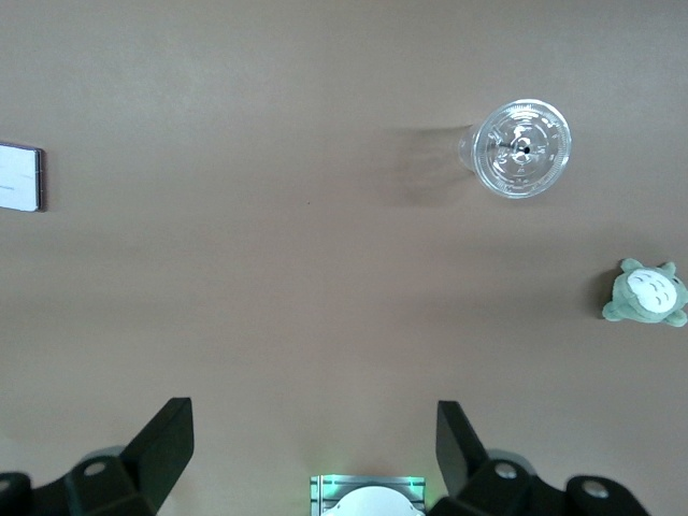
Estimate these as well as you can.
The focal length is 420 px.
A string stretched from pixel (556, 278) to pixel (662, 158) would measure 21.1 centimeters.
Looking at pixel (159, 380) and pixel (662, 158), the camera sits closer to pixel (662, 158).
The distance from the camera to pixel (267, 102) is 54.2 centimeters.
From where the picture was taken, pixel (481, 367) is about 64.7 centimeters away.
The depth of pixel (284, 195) is 57.5 centimeters.
